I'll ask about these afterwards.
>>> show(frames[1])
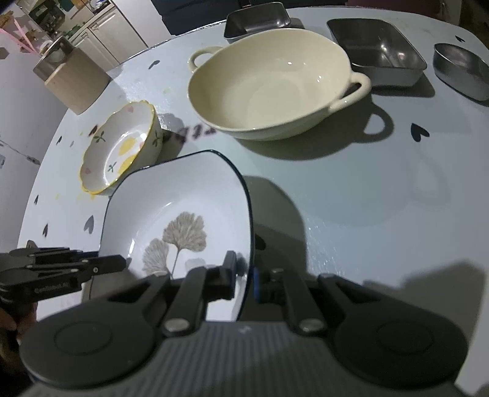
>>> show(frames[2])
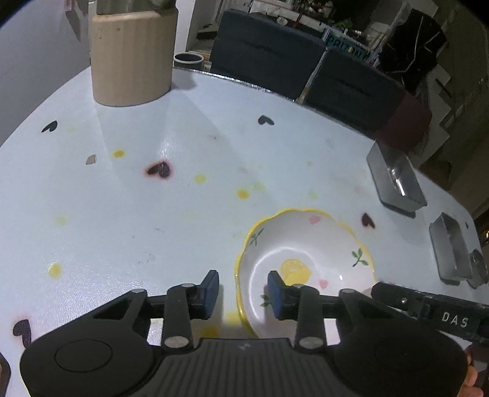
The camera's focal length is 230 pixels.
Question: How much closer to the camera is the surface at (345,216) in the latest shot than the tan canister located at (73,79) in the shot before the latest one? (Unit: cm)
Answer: 8cm

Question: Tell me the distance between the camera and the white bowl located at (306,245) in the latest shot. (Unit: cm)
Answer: 23cm

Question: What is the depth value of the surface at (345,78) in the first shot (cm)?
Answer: 17cm

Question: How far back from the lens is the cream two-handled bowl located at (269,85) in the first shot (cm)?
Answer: 26cm

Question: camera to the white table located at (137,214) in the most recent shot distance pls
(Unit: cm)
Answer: 22cm

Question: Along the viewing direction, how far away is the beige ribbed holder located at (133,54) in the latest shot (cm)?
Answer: 22cm

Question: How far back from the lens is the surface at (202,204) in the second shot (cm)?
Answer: 24cm

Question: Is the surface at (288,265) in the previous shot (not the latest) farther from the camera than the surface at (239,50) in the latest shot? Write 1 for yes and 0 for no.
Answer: 0

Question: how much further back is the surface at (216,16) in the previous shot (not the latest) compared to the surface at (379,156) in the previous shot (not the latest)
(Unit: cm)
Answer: 45cm

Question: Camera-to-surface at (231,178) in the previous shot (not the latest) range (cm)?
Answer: 16cm

